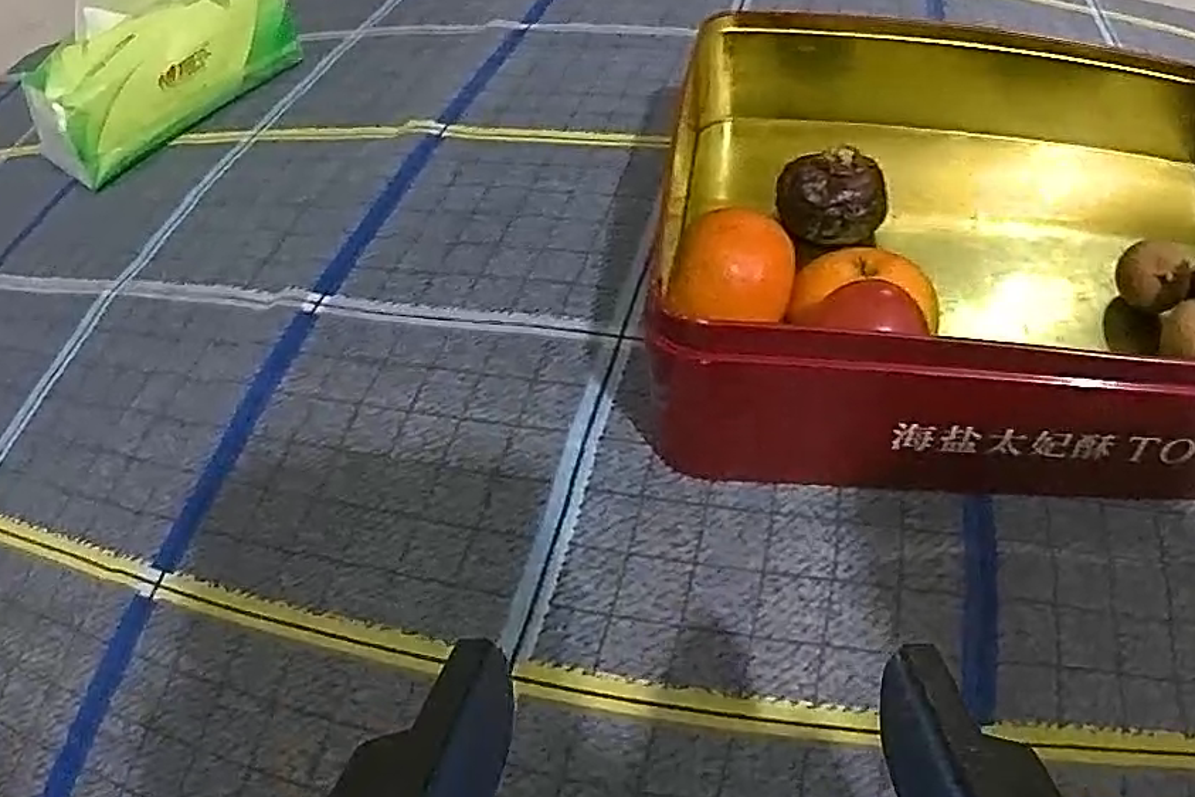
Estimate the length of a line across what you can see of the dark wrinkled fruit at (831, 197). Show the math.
Physical size ≈ 3.7 cm
Edges: (775, 202), (887, 193)
Size in pixels = sqrt((887 - 775)^2 + (202 - 193)^2) = 112 px
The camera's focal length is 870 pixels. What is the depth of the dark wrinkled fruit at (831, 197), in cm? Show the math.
Distance from the camera = focal length * physical size / size in pixels = 870 * 3.7 / 112 = 28.7 cm
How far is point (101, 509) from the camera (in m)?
0.219
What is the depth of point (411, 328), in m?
0.264
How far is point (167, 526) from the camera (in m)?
0.216
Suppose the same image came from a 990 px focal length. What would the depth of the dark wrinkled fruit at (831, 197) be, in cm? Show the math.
Distance from the camera = focal length * physical size / size in pixels = 990 * 3.7 / 112 = 32.7 cm
